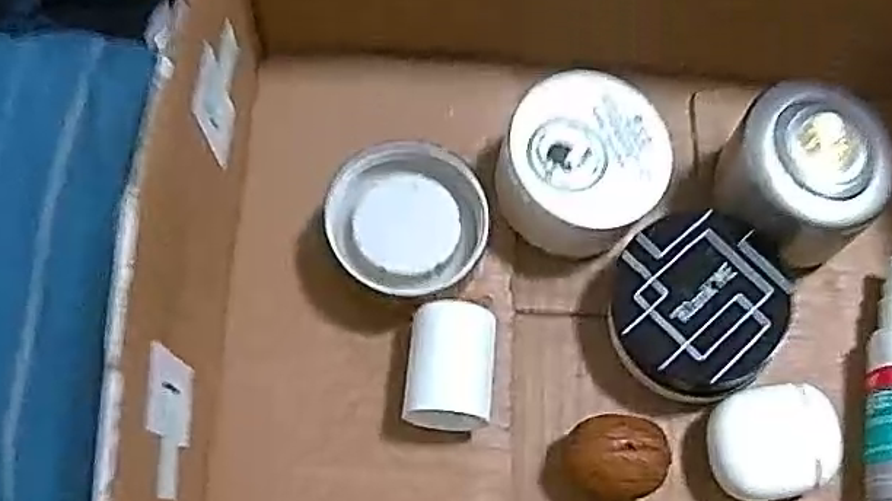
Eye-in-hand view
Cutting the print down the middle and keeping only the left piece, would you still have most of the white rounded case near [774, 444]?
A: no
B: yes
-> A: no
Does a band rising from the image's bottom edge touch the small white cylinder near [449, 364] before it touches the open metal lid?
A: no
B: yes
-> B: yes
To keep the white jar from colliding with the small white cylinder near [449, 364], which sideways direction in the image should it not be moved, right or left?
A: right
B: left
-> B: left
Were this image turned on its side clockwise, would the small white cylinder near [449, 364] be shown above or below the walnut?
A: below
B: above
-> B: above
Sweeping upward from the bottom border of the picture, would the white jar be reached before the small white cylinder near [449, 364]?
A: no
B: yes
-> A: no
If you average the pixel positions of the walnut and the open metal lid, is the result to the right or left of the walnut?
A: right
B: left
-> B: left
